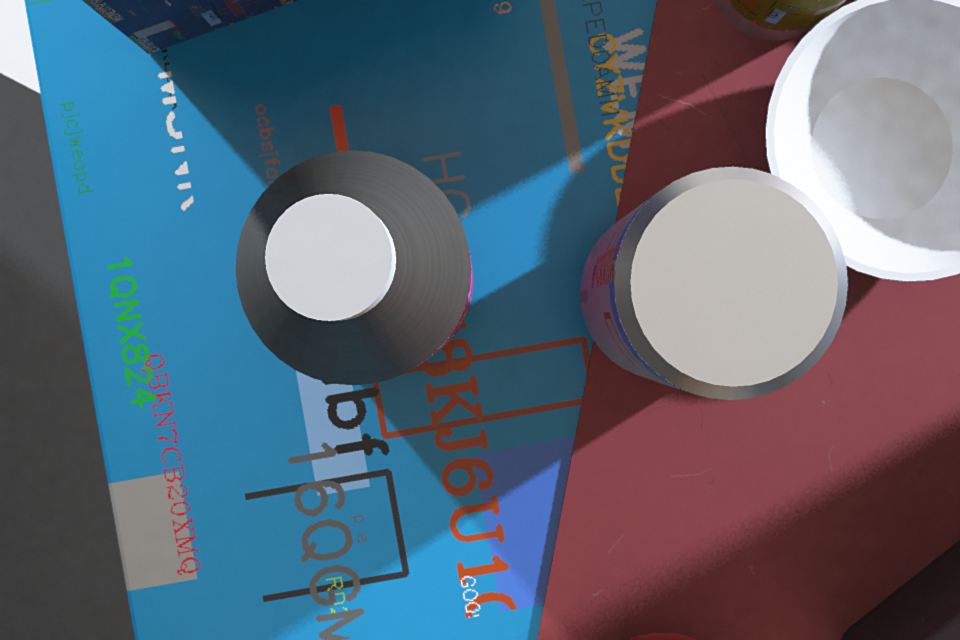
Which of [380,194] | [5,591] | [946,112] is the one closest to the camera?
[380,194]

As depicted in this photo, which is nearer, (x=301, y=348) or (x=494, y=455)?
(x=301, y=348)

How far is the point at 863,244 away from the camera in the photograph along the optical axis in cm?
43.6

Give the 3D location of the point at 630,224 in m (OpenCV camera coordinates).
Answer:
(0.043, -0.027, 0.332)

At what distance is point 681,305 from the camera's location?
328mm

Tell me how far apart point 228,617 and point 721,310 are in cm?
23.7

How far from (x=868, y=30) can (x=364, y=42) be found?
18.8cm

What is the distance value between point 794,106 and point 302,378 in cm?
21.2

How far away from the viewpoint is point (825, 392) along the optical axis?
1.476 ft

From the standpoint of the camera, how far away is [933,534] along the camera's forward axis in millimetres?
450

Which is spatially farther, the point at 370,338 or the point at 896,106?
the point at 896,106

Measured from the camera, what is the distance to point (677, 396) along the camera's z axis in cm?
45.0

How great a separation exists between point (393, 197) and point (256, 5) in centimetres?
16.6

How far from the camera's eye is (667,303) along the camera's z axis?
0.328 metres

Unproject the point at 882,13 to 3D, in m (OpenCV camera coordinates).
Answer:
(0.145, -0.111, 0.424)

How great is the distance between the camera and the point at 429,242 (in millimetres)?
313

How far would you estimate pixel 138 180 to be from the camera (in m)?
0.452
